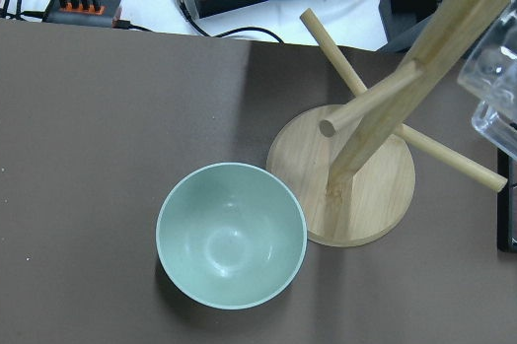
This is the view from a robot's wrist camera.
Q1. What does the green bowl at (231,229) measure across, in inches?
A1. 5.3 in

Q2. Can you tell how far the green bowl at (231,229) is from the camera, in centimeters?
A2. 45.5 cm

